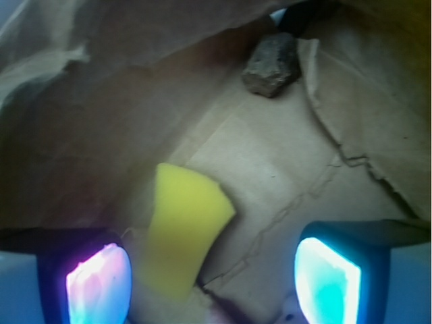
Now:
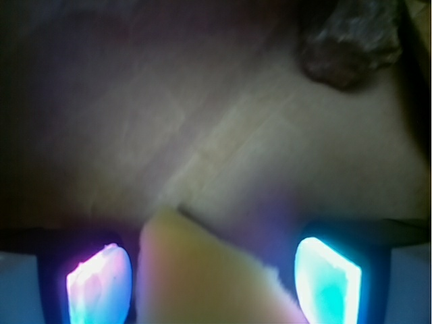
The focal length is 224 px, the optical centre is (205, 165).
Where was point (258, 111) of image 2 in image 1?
[223, 113]
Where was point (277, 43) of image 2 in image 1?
[233, 74]
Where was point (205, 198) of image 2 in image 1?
[192, 162]
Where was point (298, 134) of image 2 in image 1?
[244, 125]
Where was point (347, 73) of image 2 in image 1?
[265, 88]
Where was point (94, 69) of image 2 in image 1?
[134, 93]
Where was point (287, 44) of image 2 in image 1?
[239, 74]
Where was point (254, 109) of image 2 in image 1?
[220, 112]
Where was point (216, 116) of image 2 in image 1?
[198, 117]
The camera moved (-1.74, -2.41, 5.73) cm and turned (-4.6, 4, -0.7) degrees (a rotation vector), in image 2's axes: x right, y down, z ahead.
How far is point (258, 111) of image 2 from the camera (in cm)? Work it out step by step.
Match in image 1: (223, 113)
Lens distortion: small
With the camera's turn undone = (223, 113) rotated by (4.6, -4, 0.7) degrees = (208, 94)
Shift in x = 208 - 258 = -50 px
Pixels from centre = 208 - 205 = 3 px
Depth = (focal length * move right - pixels from centre * move ahead) / shift = (224 * (-1.74) - 3 * 5.73) / (-50) = (-389.76 - 17.19) / (-50) = -406.95 / (-50) = 8.1 cm
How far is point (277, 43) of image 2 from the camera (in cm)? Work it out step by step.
Match in image 1: (233, 74)
Lens distortion: small
With the camera's turn undone = (233, 74) rotated by (4.6, -4, 0.7) degrees = (219, 53)
Shift in x = 219 - 277 = -58 px
Pixels from centre = 219 - 205 = 14 px
Depth = (focal length * move right - pixels from centre * move ahead) / shift = (224 * (-1.74) - 14 * 5.73) / (-58) = (-389.76 - 80.22) / (-58) = -469.98 / (-58) = 8.1 cm
